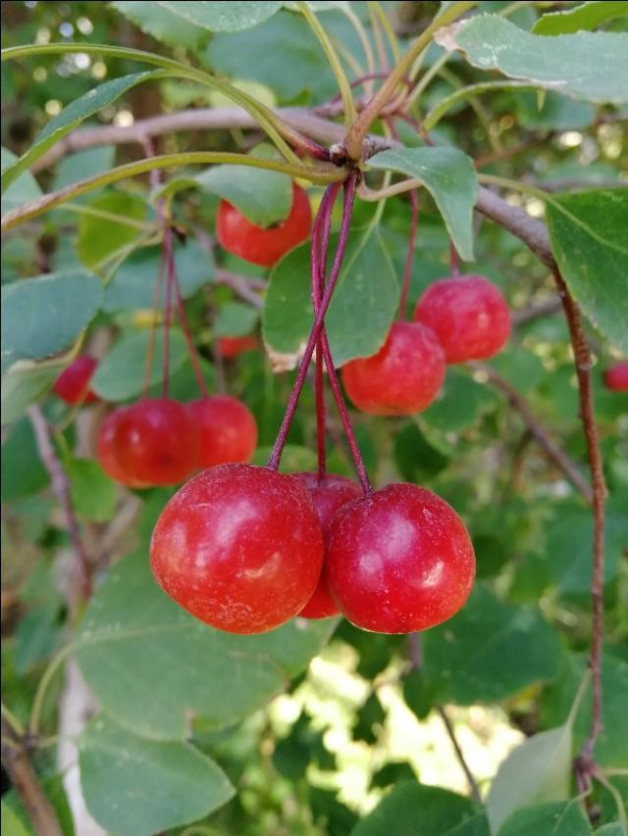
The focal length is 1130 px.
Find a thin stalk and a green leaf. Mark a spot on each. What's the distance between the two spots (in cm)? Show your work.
Thin stalk: at (326, 350), depth ~ 14.8 cm
Green leaf: at (180, 658), depth ~ 20.1 cm
Offset in the image plane ~ 5.7 cm
Depth offset = 20.1 - 14.8 = 5.3 cm
Straight-line distance = sqrt(offset in the image plane**2 + depth offset**2) = sqrt(5.7**2 + 5.3**2) = 7.8 cm
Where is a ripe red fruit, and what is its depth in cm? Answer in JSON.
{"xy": [238, 547], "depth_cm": 13.2}
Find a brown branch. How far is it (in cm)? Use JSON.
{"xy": [597, 516], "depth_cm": 17.6}
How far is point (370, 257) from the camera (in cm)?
18.8
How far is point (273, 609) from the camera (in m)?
0.13
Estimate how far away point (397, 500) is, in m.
0.14
